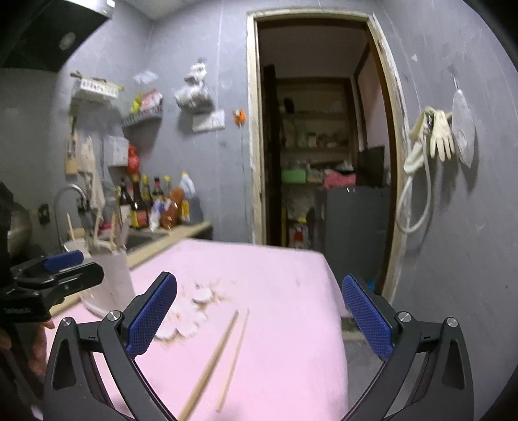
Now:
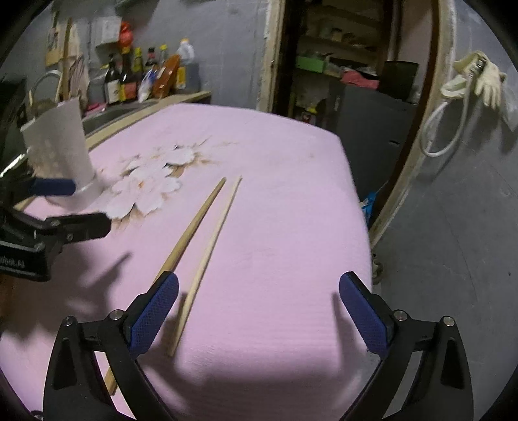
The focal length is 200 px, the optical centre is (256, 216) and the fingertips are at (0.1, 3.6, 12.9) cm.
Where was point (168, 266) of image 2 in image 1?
[205, 378]
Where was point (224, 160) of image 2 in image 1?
[235, 296]
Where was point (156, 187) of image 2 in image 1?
[189, 318]
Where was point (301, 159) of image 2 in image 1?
[293, 287]
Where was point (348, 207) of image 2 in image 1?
[332, 327]
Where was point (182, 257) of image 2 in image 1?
[214, 373]
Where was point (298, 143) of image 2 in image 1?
[289, 273]
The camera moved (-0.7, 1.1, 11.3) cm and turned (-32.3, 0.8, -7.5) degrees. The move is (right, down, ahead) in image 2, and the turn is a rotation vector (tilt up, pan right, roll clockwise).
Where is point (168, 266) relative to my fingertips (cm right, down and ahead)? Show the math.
Match in image 1: (205, 378)
Lens distortion: too large to triangulate
Depth ~ 13.9 cm
Right of the camera ~ -6.8 cm
Down from the camera ~ 3.8 cm
Offset = (right, down, depth) - fingertips = (-6.8, 3.8, 13.9) - (0.1, 3.6, 12.9) = (-6.9, 0.2, 1.0) cm
Between the fingers? no
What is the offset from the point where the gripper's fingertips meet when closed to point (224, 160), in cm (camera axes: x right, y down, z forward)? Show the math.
Match in image 1: (235, 296)
Lens distortion: too large to triangulate
Depth ~ 26.3 cm
Right of the camera ~ -4.4 cm
Down from the camera ~ -7.6 cm
Offset = (right, down, depth) - fingertips = (-4.4, -7.6, 26.3) - (0.1, 3.6, 12.9) = (-4.5, -11.2, 13.4) cm
Between the fingers? no
